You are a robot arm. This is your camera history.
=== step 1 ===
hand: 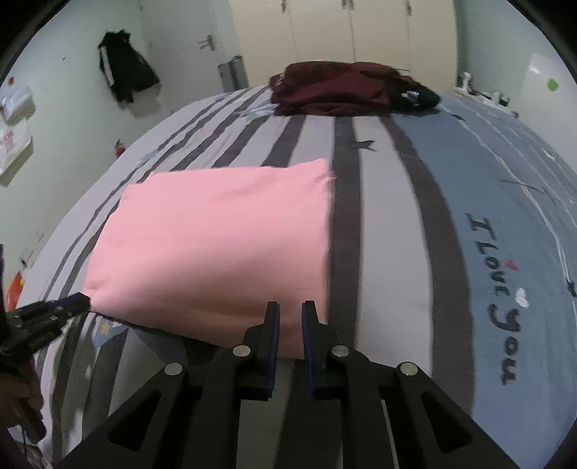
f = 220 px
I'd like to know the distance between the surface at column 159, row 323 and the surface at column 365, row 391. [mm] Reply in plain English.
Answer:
As the crow flies, the surface at column 159, row 323 to the surface at column 365, row 391 is 172 millimetres.
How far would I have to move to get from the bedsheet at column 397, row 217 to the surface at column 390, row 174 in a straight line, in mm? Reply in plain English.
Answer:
From the bedsheet at column 397, row 217 to the surface at column 390, row 174 it is 88 millimetres.
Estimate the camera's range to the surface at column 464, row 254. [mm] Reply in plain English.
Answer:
The surface at column 464, row 254 appears at a camera distance of 184 millimetres.
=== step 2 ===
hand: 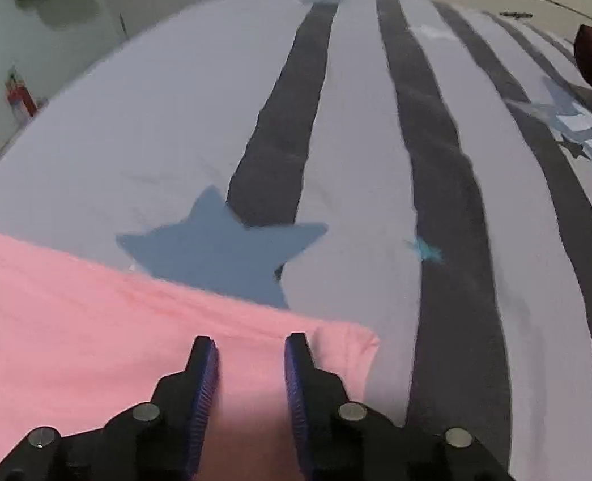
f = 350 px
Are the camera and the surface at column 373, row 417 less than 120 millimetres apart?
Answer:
yep
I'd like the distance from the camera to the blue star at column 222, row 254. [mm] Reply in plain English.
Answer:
Relative to the camera, the blue star at column 222, row 254 sits at a depth of 173 millimetres.
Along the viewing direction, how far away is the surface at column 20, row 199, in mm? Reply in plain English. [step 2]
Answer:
From the lens, the surface at column 20, row 199 is about 224 millimetres away.
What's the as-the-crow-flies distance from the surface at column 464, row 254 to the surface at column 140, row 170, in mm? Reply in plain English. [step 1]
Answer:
From the surface at column 464, row 254 to the surface at column 140, row 170 it is 670 millimetres.
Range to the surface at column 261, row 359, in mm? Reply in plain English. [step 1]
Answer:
The surface at column 261, row 359 has a depth from the camera of 72 millimetres.
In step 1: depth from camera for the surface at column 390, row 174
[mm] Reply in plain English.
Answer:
The photo places the surface at column 390, row 174 at a depth of 278 millimetres.
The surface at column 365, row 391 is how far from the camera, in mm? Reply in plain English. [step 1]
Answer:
Along the camera's viewing axis, the surface at column 365, row 391 is 54 millimetres out.
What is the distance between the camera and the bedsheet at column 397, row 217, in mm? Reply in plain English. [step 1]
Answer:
Along the camera's viewing axis, the bedsheet at column 397, row 217 is 227 millimetres out.
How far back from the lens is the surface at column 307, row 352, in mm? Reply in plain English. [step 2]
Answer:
The depth at the surface at column 307, row 352 is 105 millimetres.
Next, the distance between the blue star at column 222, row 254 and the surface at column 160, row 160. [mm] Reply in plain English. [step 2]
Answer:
The segment joining the blue star at column 222, row 254 and the surface at column 160, row 160 has a length of 108 millimetres.
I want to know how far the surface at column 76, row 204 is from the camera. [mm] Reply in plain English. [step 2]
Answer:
Measured from the camera, the surface at column 76, row 204 is 210 millimetres away.
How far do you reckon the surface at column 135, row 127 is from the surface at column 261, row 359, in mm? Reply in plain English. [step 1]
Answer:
The estimated distance from the surface at column 261, row 359 to the surface at column 135, row 127 is 2711 millimetres.
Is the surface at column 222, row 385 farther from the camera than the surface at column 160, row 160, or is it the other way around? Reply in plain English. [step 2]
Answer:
Comparing the surface at column 222, row 385 with the surface at column 160, row 160, the object at greater depth is the surface at column 160, row 160.
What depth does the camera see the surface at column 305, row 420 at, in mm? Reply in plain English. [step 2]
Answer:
Relative to the camera, the surface at column 305, row 420 sits at a depth of 78 millimetres.
